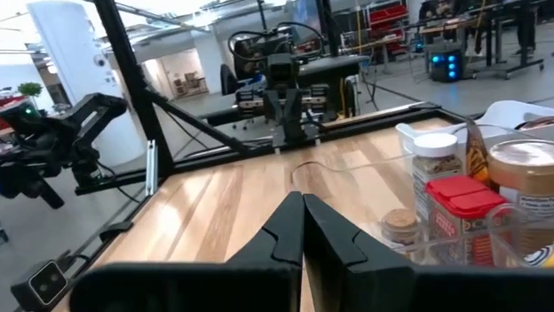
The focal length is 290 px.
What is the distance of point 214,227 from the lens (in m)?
0.488

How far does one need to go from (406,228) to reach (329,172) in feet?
0.969

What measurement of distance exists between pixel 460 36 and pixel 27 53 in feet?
20.755

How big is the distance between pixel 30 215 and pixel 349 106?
368.4 centimetres

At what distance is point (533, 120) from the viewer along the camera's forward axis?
0.443m

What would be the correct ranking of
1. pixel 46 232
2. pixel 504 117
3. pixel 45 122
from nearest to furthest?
pixel 504 117
pixel 45 122
pixel 46 232

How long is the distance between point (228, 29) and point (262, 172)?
474.4 cm

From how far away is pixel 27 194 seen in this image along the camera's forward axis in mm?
639

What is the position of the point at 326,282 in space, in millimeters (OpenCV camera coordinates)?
(13, 32, 74)

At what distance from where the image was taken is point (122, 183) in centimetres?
82.2

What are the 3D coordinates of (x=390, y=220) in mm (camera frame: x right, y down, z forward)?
(118, 68, 301)

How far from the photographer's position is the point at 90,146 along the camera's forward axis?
0.820 m

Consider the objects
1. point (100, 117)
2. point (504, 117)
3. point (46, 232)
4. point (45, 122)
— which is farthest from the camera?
point (46, 232)

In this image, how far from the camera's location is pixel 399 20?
16.739ft

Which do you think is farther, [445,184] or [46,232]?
[46,232]

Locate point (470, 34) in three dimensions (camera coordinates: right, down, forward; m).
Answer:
(2.984, -1.872, 4.410)

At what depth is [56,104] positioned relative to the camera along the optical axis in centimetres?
405.2

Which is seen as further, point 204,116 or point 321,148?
point 204,116

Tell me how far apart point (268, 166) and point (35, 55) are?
503.8 cm

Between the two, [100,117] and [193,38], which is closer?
[100,117]

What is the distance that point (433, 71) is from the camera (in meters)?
4.695

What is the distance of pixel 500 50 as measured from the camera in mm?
4201

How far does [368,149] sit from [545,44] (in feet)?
19.263
